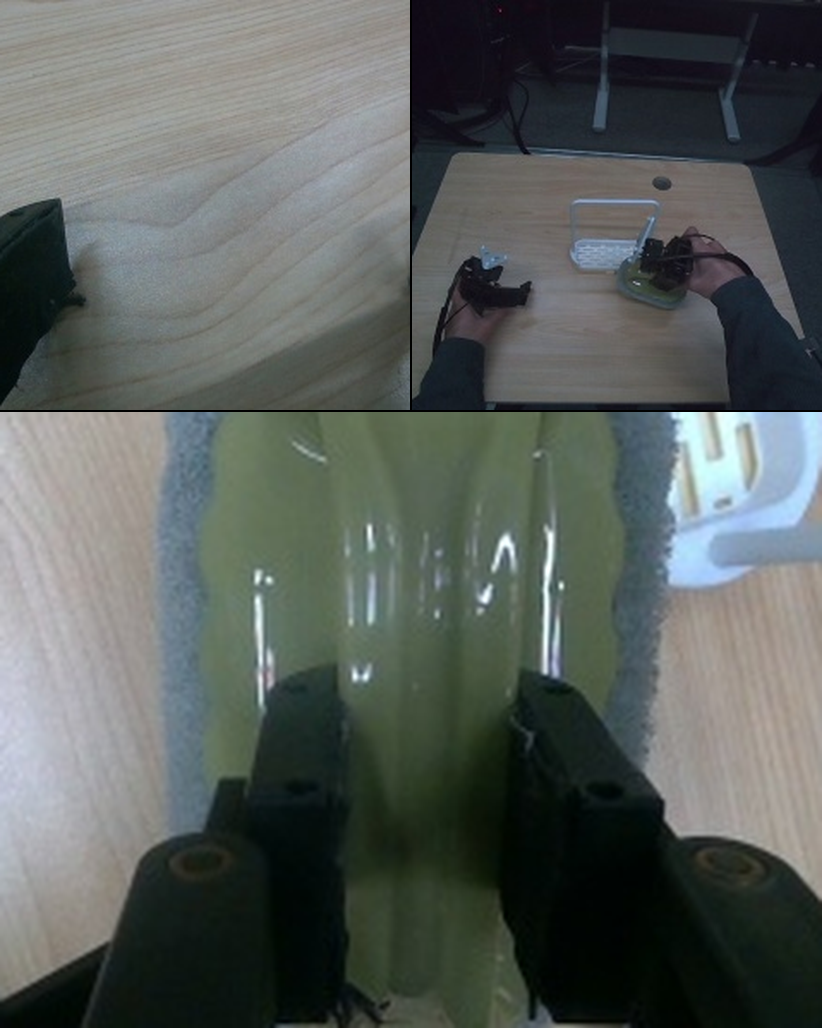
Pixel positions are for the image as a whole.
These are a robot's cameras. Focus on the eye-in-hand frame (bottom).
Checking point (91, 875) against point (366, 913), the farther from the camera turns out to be point (91, 875).
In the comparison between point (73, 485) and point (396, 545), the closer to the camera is point (396, 545).
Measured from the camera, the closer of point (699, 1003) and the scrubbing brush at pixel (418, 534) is point (699, 1003).
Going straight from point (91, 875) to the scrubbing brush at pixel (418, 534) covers 13.1 cm.
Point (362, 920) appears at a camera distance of 9.6 cm.
